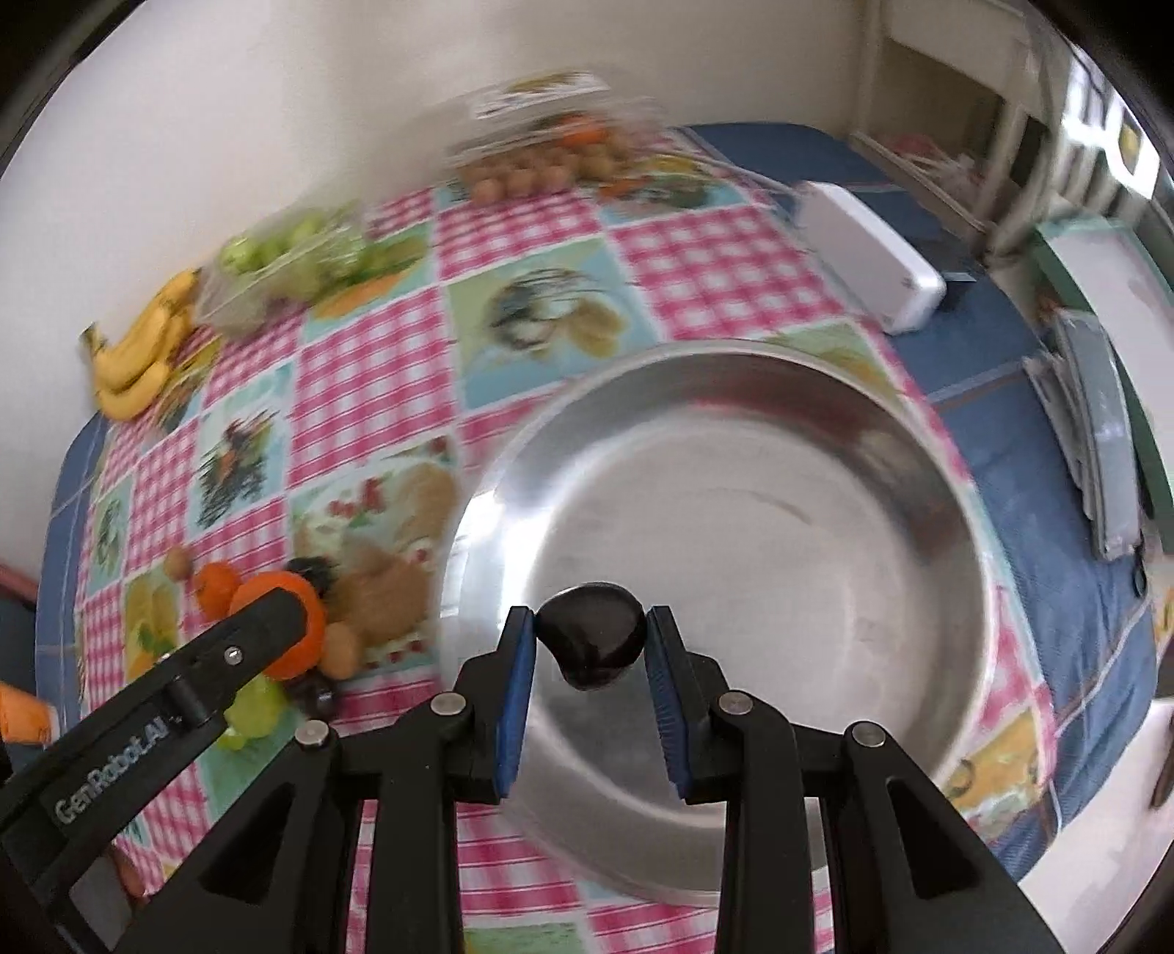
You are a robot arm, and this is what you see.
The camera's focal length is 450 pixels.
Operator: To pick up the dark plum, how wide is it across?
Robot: My estimate is 2.7 cm.
